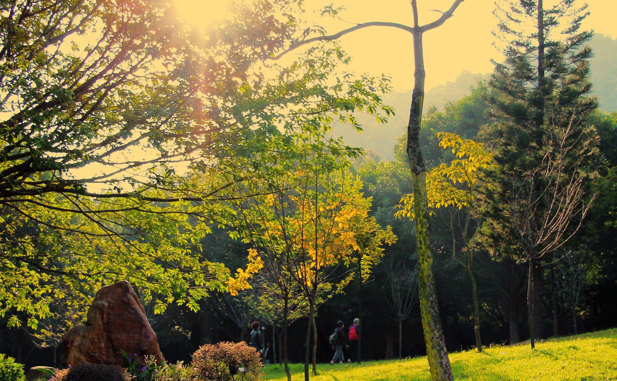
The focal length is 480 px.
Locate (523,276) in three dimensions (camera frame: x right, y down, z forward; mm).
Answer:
(10764, 4294, 23601)

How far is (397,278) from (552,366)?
14.7m

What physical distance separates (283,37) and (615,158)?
2290 cm

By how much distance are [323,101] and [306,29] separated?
136 centimetres

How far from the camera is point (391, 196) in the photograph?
27426mm

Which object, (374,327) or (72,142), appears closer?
(72,142)

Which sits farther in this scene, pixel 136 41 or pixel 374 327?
pixel 374 327

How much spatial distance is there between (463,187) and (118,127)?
67.4 feet

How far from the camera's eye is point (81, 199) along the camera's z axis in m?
8.51

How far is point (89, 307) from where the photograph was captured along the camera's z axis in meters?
11.8

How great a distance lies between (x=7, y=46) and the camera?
642 cm

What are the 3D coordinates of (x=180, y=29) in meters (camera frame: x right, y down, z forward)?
(-1.75, -2.21, 6.78)

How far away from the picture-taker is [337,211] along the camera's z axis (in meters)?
13.1

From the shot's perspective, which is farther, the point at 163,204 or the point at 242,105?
the point at 163,204

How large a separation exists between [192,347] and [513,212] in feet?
78.9

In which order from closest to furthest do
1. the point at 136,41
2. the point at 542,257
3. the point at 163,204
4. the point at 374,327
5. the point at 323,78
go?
the point at 136,41 < the point at 323,78 < the point at 163,204 < the point at 542,257 < the point at 374,327

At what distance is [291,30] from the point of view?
8.25 metres

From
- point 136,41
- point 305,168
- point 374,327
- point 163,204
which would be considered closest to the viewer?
point 136,41

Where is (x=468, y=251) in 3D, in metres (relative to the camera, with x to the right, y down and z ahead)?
(4.25, 1.61, 12.56)

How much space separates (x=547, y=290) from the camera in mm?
26066

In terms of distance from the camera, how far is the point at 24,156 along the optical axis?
6.03 m

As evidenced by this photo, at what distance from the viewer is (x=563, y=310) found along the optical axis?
87.6 ft

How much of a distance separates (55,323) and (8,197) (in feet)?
76.8
